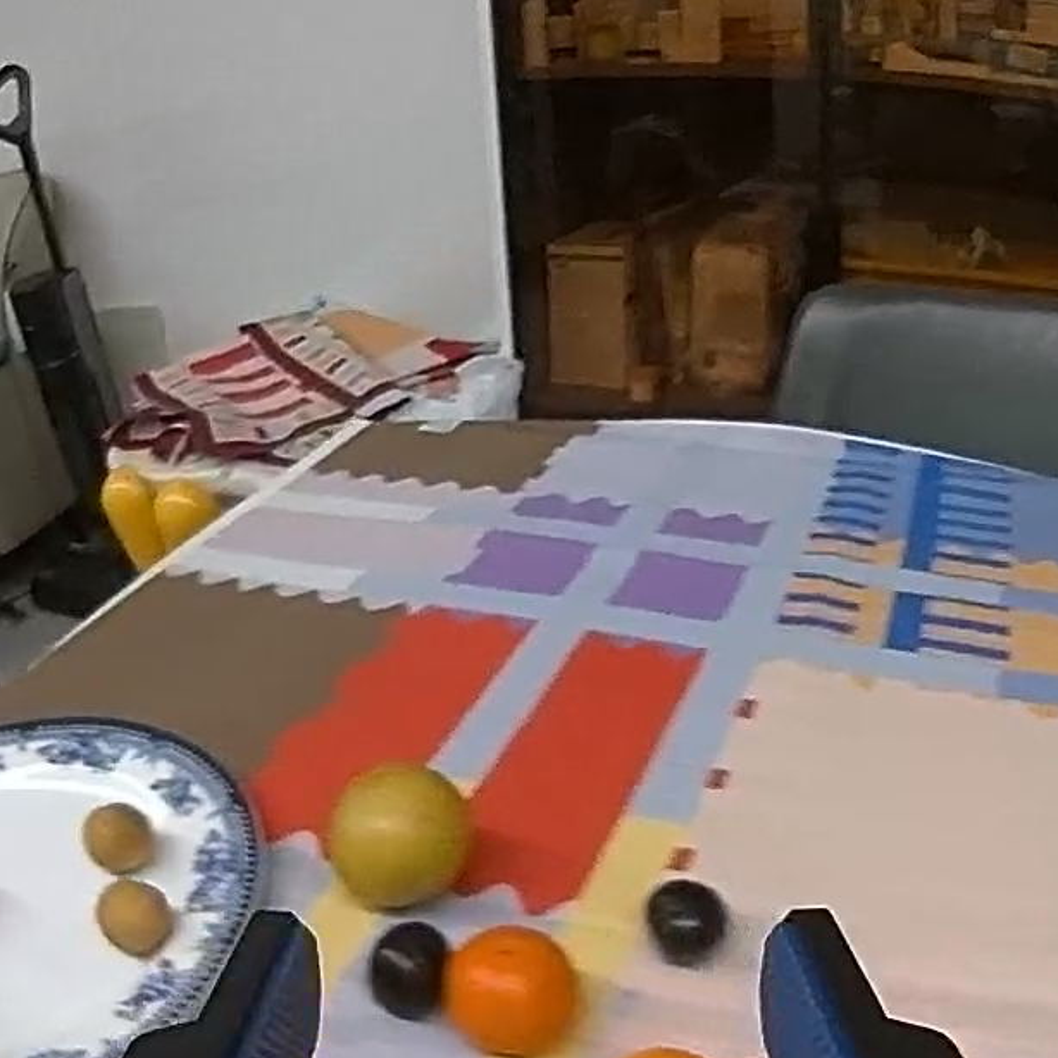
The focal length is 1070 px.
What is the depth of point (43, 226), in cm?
173.0
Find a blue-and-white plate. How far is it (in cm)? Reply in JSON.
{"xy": [11, 1014], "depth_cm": 31.2}
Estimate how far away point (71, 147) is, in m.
1.818
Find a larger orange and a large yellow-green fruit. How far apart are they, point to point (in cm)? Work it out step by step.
Larger orange: pixel (509, 983), depth: about 29.5 cm
Large yellow-green fruit: pixel (395, 843), depth: about 34.1 cm
Gap across the image: about 5.0 cm
Depth gap = 34.1 - 29.5 = 4.6 cm
Total distance = sqrt(gap across the image^2 + depth gap^2) = sqrt(5.0^2 + 4.6^2) = 6.8 cm
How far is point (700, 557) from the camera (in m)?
0.571
